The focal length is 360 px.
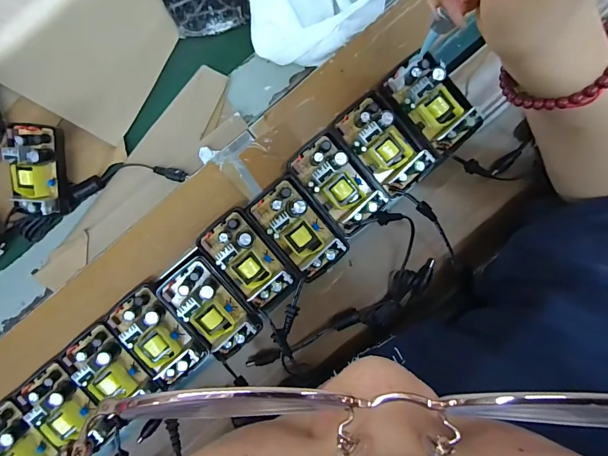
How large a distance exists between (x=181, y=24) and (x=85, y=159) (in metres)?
0.158

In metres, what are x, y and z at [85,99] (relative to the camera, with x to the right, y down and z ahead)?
(-0.212, -0.124, 0.345)

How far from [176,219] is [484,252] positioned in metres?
0.289

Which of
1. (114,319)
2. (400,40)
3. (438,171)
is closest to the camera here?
(114,319)

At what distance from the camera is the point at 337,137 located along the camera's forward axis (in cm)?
29.5

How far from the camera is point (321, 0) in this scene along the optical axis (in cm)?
32.6

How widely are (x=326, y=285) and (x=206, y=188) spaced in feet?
0.505

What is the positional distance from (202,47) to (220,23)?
0.027m

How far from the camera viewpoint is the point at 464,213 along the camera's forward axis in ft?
1.241

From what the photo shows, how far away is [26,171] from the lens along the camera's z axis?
31.4 cm

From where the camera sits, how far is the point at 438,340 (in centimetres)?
27.9

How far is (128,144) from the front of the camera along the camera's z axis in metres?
0.341

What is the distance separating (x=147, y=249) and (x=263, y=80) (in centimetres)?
19.1

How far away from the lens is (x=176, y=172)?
0.331 metres

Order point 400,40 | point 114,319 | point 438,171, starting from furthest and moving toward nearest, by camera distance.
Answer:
point 438,171 → point 400,40 → point 114,319

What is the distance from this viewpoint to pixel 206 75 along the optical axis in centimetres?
33.9

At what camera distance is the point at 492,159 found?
1.203ft

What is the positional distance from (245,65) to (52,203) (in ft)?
0.715

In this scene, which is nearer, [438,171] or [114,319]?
[114,319]

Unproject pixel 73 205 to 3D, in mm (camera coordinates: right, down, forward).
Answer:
(-220, -21, 340)

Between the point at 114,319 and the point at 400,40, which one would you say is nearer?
the point at 114,319

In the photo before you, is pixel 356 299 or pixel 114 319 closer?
pixel 114 319

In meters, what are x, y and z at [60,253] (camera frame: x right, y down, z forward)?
(-0.233, 0.025, 0.340)
